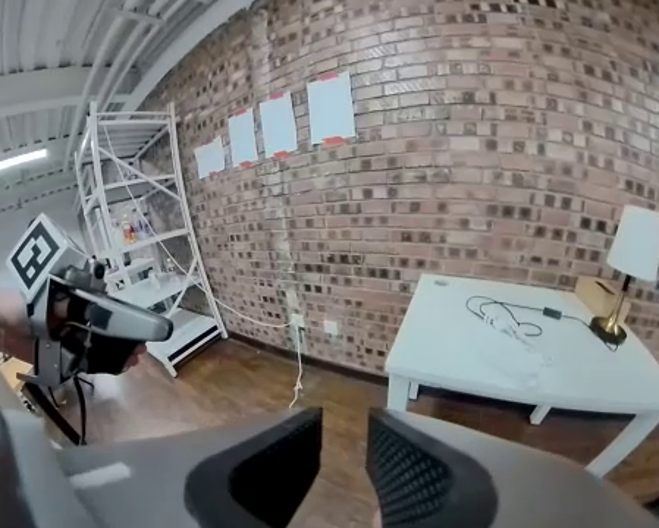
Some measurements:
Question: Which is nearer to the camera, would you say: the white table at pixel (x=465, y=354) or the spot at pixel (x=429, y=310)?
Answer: the white table at pixel (x=465, y=354)

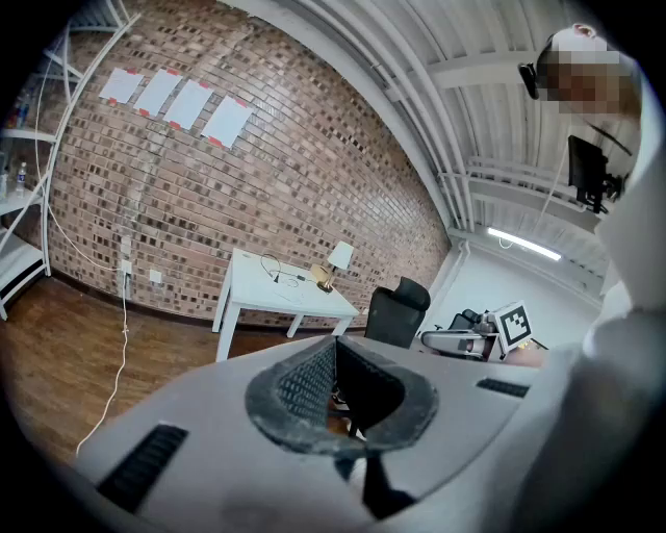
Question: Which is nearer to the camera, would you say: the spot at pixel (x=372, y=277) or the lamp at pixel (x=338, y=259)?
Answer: the lamp at pixel (x=338, y=259)

